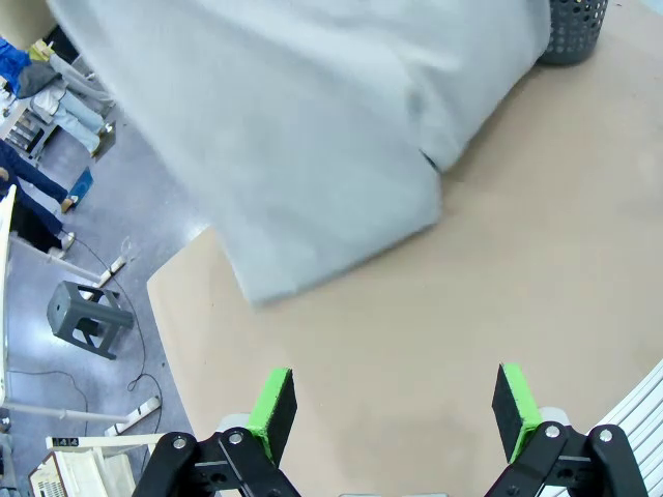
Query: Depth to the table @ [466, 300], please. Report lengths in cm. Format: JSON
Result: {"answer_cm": 43.8}
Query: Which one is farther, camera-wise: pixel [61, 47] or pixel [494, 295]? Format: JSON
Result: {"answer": "pixel [61, 47]"}
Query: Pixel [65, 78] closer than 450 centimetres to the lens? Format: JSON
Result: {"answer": true}
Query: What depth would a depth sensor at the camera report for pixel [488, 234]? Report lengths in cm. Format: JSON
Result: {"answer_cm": 45.3}
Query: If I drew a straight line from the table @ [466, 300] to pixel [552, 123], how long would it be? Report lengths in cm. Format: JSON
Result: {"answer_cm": 29.6}
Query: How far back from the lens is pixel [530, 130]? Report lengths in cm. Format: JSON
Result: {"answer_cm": 47.2}
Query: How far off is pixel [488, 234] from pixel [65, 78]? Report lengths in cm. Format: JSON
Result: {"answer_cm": 348.9}
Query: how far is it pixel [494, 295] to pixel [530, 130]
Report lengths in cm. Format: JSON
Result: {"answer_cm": 25.2}
